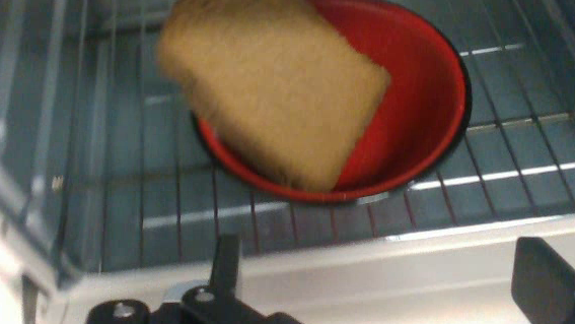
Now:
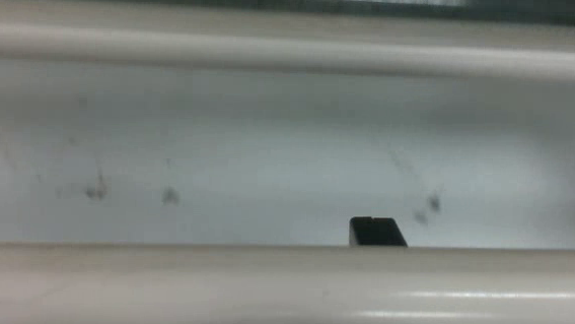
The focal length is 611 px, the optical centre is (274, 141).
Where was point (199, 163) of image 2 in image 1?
out of view
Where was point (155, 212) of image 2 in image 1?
out of view
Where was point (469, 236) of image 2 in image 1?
out of view
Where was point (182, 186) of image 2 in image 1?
out of view
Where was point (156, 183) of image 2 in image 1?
out of view
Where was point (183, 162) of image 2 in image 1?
out of view
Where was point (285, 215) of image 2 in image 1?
out of view
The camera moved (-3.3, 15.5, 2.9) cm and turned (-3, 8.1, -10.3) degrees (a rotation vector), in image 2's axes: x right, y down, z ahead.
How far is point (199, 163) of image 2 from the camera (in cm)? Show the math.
Match in image 1: out of view, so can't triangulate
Depth ≈ 30.9 cm
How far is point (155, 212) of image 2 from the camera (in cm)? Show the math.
Match in image 1: out of view, so can't triangulate
Depth ≈ 29.3 cm
